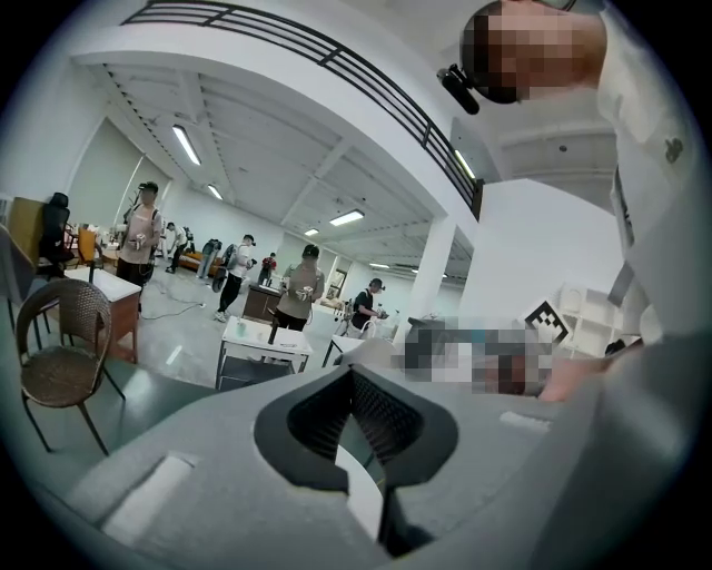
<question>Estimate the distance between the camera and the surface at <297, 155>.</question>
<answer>2.01 m.</answer>
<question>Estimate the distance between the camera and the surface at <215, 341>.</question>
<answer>1.88 m.</answer>
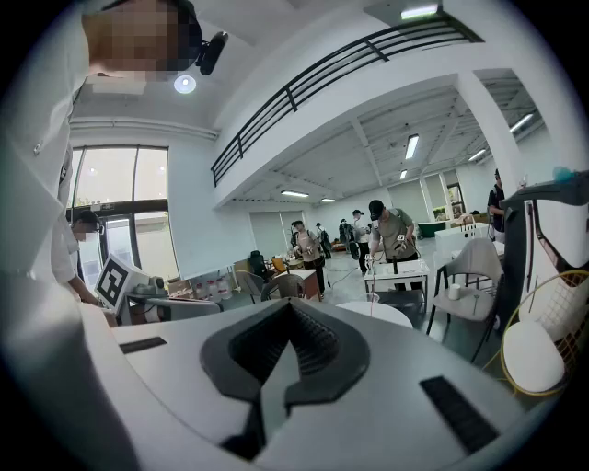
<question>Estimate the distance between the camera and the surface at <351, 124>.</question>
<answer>1.77 m.</answer>
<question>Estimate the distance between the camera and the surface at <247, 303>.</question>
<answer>2.67 m.</answer>
